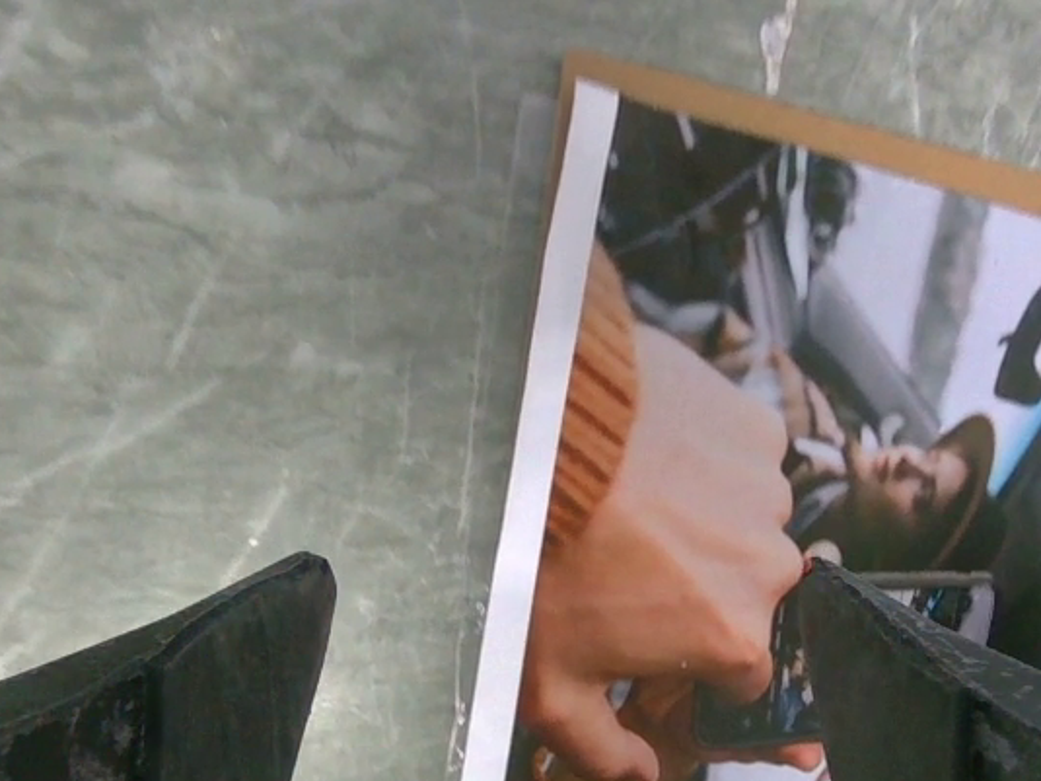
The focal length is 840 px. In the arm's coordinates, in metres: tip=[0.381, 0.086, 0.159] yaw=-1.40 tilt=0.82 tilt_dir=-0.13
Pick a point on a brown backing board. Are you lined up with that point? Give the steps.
Brown backing board: at (940, 164)
Going straight down, the gripper lands at: (446, 474)
Gap right in the picture ≈ 0.191 m
Gap up in the picture ≈ 0.118 m
Picture right, in the arm's axes = (cos(yaw), sin(yaw)) = (cos(-1.40), sin(-1.40)) = (0.170, -0.985)
Picture up, in the arm's axes = (-sin(yaw), cos(yaw)) = (0.985, 0.170)
Move = gap right × picture right + gap up × picture up = 0.191 × (0.170, -0.985) + 0.118 × (0.985, 0.170) = (0.149, -0.168) m
Goal = tip + move = (0.381, 0.086) + (0.149, -0.168) = (0.530, -0.082) m
Length of the move = √(0.149² + (-0.168)²) = 0.225 m
Lined up (within 0.02 m)? 0.225 ≥ 0.02, so no
